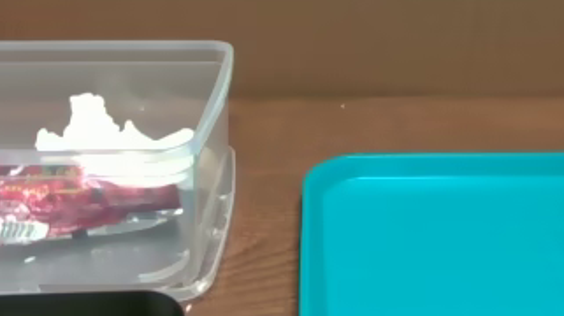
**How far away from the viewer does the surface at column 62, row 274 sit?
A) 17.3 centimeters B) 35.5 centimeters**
B

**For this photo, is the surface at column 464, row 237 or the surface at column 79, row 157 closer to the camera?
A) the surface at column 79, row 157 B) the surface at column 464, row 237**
A

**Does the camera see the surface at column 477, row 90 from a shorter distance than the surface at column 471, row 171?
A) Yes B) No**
B

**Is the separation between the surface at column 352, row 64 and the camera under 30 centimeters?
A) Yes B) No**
B

